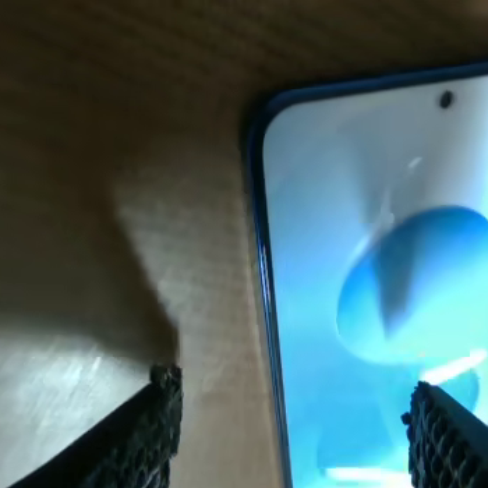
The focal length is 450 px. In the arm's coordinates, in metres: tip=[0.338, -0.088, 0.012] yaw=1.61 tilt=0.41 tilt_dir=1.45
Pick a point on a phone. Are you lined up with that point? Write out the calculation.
Phone: at (410, 165)
Where the gripper would land: (265, 364)
Gap right in the image ≈ 0.029 m
Gap up in the image ≈ 0.047 m
Image right, in the arm's axes = (cos(yaw), sin(yaw)) = (cos(1.61), sin(1.61)) = (-0.039, 0.999)
Image up, in the arm's axes = (-sin(yaw), cos(yaw)) = (-0.999, -0.039)
Move = gap right · image right + gap up · image up = 0.029 · (-0.039, 0.999) + 0.047 · (-0.999, -0.039) = (-0.048, 0.027) m
Target = tip + move = (0.338, -0.088) + (-0.048, 0.027) = (0.290, -0.061) m
Distance to move = √((-0.048)² + 0.027²) = 0.055 m
Lined up (within 0.02 m)? 0.055 ≥ 0.02, so no
